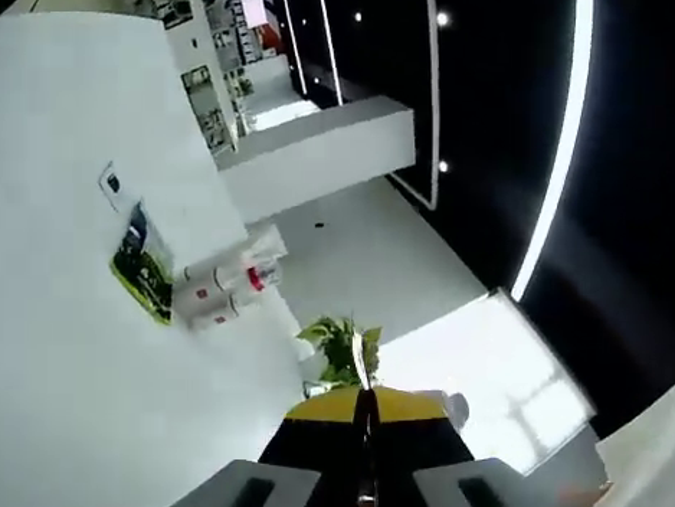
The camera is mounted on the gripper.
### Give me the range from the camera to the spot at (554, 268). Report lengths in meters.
Somewhere near 2.20 metres.

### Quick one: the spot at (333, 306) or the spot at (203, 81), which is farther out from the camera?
The spot at (203, 81), I'd say.

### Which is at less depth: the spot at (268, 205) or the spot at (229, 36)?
It looks like the spot at (268, 205) is nearer.

